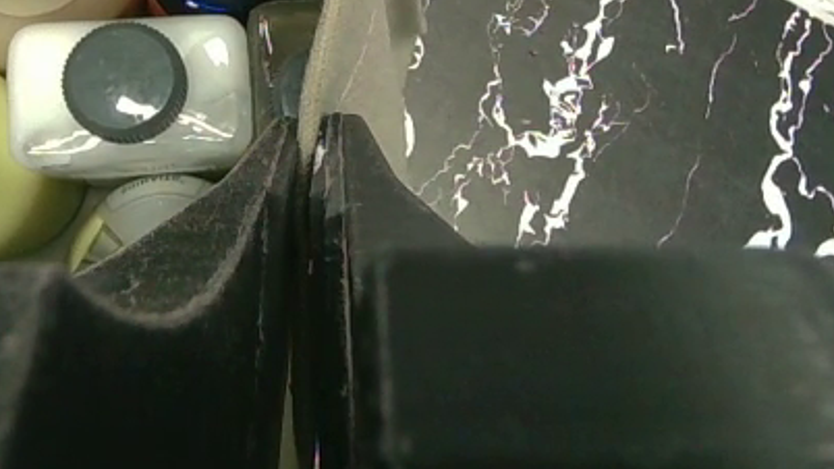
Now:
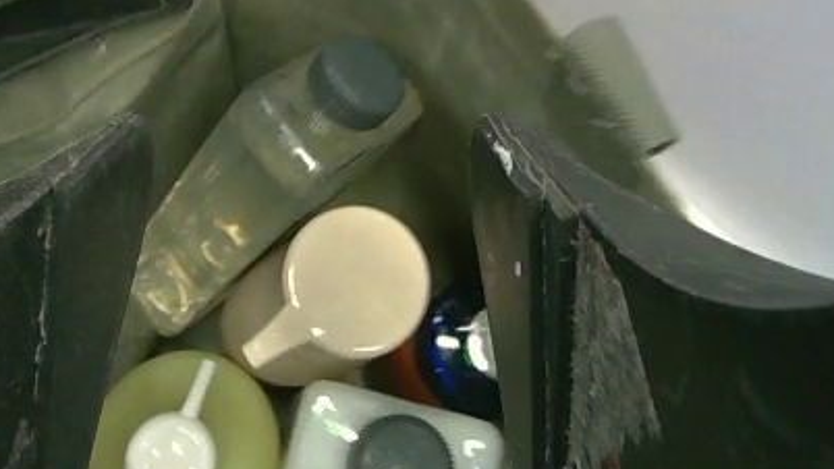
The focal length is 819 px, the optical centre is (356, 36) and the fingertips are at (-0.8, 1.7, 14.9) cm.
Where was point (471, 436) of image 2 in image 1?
[202, 29]
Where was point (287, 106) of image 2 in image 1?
out of view
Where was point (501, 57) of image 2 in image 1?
out of view
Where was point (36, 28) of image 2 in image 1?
out of view
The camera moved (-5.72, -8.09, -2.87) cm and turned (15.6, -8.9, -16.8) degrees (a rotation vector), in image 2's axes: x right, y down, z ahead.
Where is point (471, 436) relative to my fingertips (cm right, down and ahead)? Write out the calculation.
In image 1: (202, 29)
Lens distortion: small
With the camera's turn undone = (202, 29) rotated by (-15.6, 8.9, 16.8) degrees = (303, 226)
Parallax in y = 226 − 436 = -210 px
Pixels from centre = 226 − 36 = 190 px
Depth = (focal length × move down − pixels from centre × move ahead) / parallax = (819 × (-8.09) − 190 × (-2.87)) / (-210) = (-6625.71 − (-545.3)) / (-210) = -6080.41 / (-210) = 29.0 cm
Right of the camera = (x − centre x) × depth / focal length = (471 − 356) × 29.0 / 819 = 4.1 cm
Down from the camera = (y − centre y) × depth / focal length = (436 − 36) × 29.0 / 819 = 14.2 cm
Offset = (right, down, depth) − fingertips = (4.1, 14.2, 29.0) − (-0.8, 1.7, 14.9) = (4.9, 12.5, 14.1) cm
Is that point where the fingertips would close? no
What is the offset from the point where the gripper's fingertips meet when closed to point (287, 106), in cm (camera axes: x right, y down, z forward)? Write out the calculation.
In image 1: out of view, so can't triangulate
Depth by eye ≈ 29.4 cm
Right of the camera = (x − centre x) × depth / focal length = (287 − 356) × 29.4 / 819 = -2.5 cm
Down from the camera = (y − centre y) × depth / focal length = (106 − 36) × 29.4 / 819 = 2.5 cm
Offset = (right, down, depth) − fingertips = (-2.5, 2.5, 29.4) − (-0.8, 1.7, 14.9) = (-1.7, 0.8, 14.5) cm
Is that point where the fingertips would close? no
